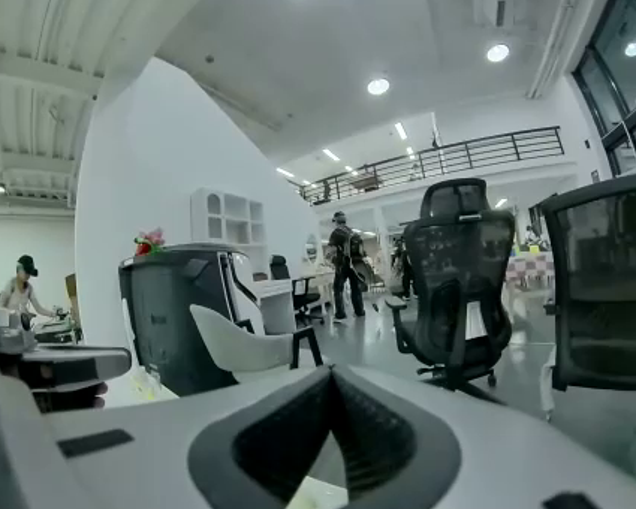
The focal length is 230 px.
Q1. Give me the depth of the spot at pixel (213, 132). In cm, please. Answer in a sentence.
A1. The spot at pixel (213, 132) lies at roughly 288.8cm from the camera.

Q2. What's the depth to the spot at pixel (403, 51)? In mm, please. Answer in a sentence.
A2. Along the camera's viewing axis, the spot at pixel (403, 51) is 3955mm out.

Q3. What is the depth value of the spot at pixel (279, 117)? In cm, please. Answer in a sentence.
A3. Looking through the camera, the spot at pixel (279, 117) is about 650.6cm away.

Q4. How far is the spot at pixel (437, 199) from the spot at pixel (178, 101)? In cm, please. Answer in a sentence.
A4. Between the spot at pixel (437, 199) and the spot at pixel (178, 101), the distance is 332.1cm.

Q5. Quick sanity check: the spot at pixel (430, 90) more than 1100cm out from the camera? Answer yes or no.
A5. no

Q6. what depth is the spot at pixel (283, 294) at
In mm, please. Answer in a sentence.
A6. Looking through the camera, the spot at pixel (283, 294) is about 2923mm away.

